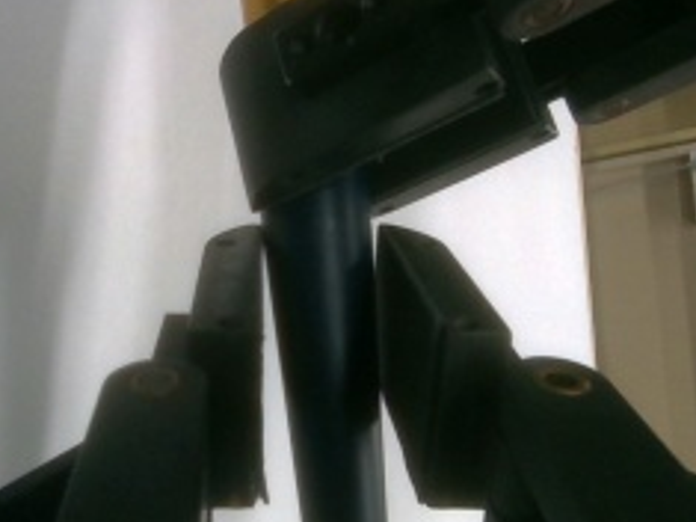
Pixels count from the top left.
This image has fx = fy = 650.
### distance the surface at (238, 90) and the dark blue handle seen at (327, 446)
about 4.8 centimeters

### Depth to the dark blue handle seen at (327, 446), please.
about 8.8 centimeters

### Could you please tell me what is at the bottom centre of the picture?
A dark blue cylindrical rod

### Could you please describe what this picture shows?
A close-up from a gripper camera shows two black gripper fingers on either side of a dark blue rod that meets a black fitting at the top, with a bright white surface behind.

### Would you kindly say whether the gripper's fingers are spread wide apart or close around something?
The gripper's fingers are close around a dark rod.

